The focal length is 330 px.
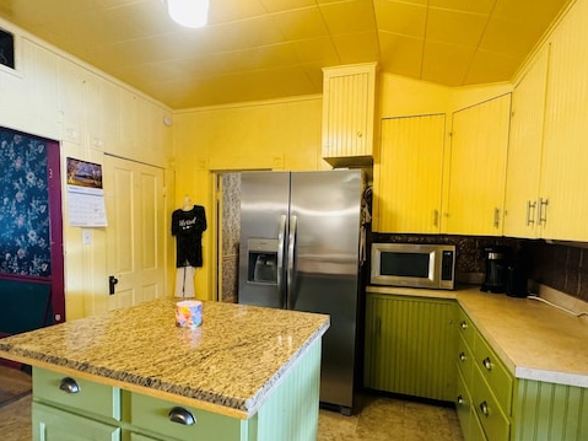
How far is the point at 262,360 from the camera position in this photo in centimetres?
99

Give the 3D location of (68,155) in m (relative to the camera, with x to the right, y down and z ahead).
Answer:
(-1.76, -0.49, 2.64)

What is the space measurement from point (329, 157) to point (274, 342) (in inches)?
76.0

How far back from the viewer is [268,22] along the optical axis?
2.19m

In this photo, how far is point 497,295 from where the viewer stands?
2309 millimetres

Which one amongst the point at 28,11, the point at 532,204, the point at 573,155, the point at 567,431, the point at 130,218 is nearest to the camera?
the point at 567,431

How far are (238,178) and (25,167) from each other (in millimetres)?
2066

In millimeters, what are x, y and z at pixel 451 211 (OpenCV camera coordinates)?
(1248, -57, 2566)

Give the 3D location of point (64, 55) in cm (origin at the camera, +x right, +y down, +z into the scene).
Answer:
(-175, -124, 265)

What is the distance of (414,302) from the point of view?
2.42 meters

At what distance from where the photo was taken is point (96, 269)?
2.80 meters

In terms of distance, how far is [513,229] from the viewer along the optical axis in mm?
2024

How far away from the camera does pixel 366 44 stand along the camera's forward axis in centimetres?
239

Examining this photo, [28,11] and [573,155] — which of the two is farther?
[28,11]

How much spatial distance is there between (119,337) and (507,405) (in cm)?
152

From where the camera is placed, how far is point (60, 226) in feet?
8.49

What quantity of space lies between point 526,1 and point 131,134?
310 centimetres

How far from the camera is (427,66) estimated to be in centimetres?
250

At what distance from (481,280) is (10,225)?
4431mm

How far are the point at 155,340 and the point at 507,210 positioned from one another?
2.25m

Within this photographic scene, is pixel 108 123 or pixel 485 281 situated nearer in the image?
pixel 485 281

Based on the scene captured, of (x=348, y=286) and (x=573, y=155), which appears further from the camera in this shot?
(x=348, y=286)

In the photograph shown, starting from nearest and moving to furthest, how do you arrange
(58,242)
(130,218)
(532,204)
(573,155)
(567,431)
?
(567,431) → (573,155) → (532,204) → (58,242) → (130,218)
